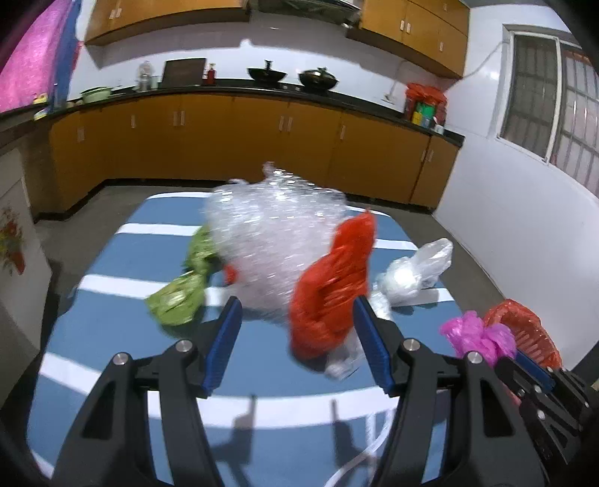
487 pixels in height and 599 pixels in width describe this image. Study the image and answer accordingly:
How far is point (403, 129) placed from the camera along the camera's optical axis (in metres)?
1.463

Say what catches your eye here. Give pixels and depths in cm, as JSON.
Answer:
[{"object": "red bag", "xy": [328, 296], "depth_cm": 17.2}]

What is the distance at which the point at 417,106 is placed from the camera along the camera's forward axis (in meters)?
1.701

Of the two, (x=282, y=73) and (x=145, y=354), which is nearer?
(x=145, y=354)

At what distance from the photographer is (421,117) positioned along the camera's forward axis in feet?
5.449

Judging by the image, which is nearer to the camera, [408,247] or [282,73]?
[408,247]

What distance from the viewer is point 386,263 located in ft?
1.148

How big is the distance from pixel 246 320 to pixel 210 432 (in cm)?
12.2

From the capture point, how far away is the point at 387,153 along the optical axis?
157.5 cm

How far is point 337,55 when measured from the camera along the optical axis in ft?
4.940

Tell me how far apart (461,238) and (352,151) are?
1.172 meters

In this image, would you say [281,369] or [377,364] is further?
[281,369]

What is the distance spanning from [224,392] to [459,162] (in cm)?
223.8

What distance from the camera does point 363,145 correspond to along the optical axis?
1533mm

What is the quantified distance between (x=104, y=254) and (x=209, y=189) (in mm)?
1414

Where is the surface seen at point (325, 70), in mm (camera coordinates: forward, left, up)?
(1284, -191, 1243)

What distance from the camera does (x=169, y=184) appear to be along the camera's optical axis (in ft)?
5.110

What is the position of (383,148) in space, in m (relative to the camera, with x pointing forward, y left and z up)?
(1.553, -0.640, 0.730)
